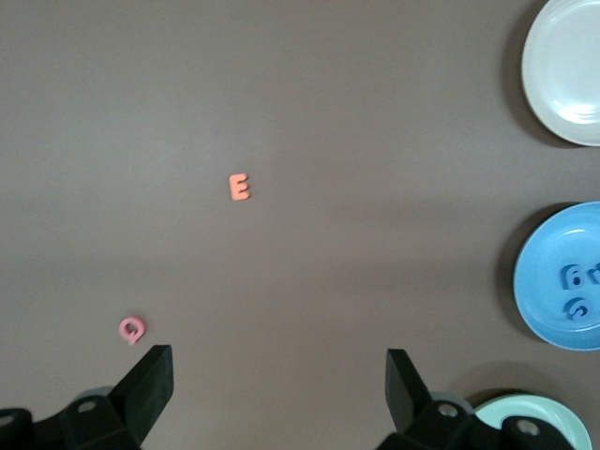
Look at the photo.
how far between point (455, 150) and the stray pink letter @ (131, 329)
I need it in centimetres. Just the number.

49.6

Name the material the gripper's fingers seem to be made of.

Black plastic or coated metal

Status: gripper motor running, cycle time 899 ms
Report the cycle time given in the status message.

899 ms

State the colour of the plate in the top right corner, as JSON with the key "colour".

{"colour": "white"}

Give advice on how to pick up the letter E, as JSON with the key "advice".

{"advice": "Approach from directly above, close the jaws gently on its opposite sides, and lift straight up."}

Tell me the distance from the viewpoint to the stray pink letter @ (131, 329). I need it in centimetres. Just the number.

49.8

